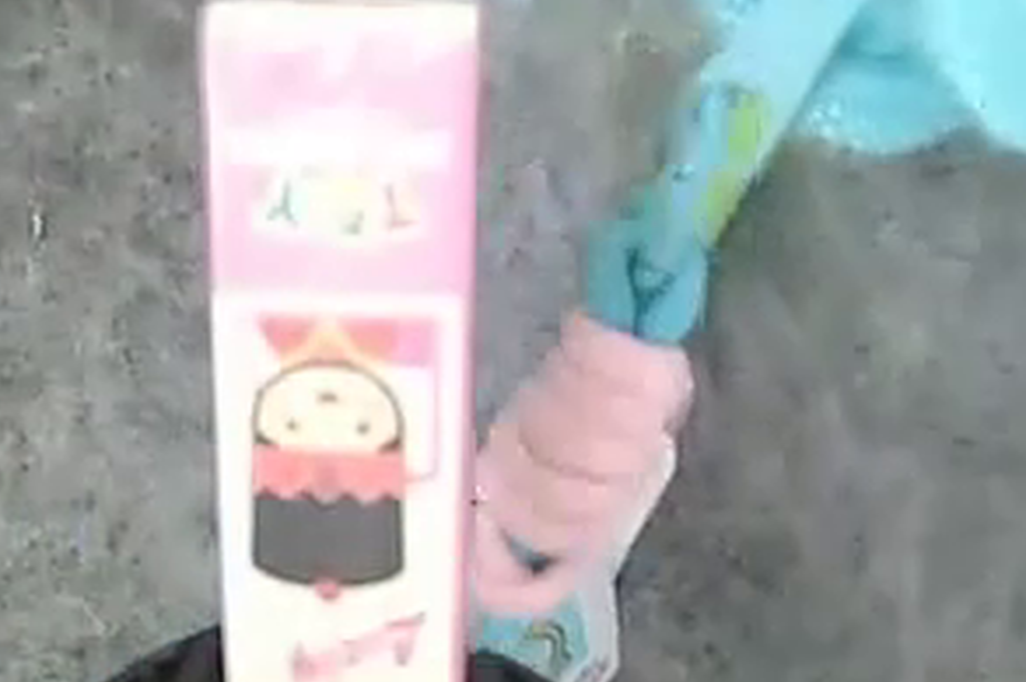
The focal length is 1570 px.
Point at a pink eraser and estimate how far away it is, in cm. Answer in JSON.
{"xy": [337, 96], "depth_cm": 9.4}
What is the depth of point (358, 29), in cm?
9.3
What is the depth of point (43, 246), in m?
0.19
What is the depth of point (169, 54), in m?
0.19
